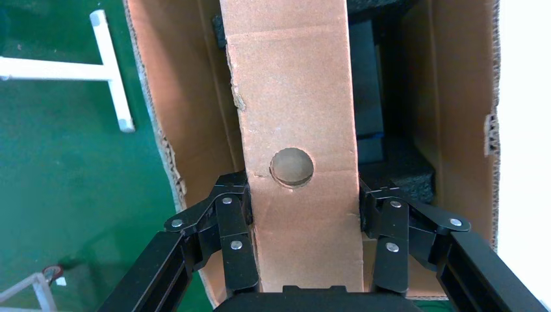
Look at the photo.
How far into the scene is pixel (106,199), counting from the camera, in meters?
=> 1.484 meters
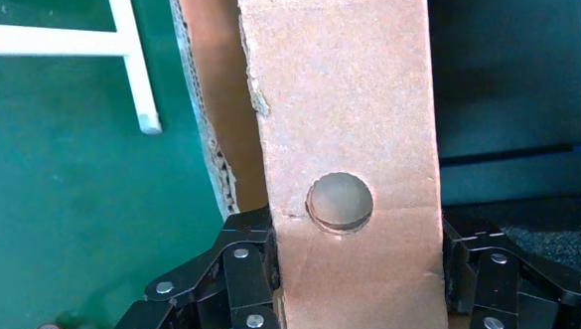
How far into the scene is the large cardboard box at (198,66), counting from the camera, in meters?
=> 0.226 meters
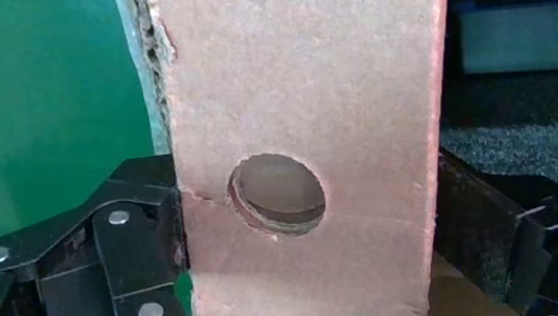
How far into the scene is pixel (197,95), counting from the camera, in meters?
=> 0.126 meters
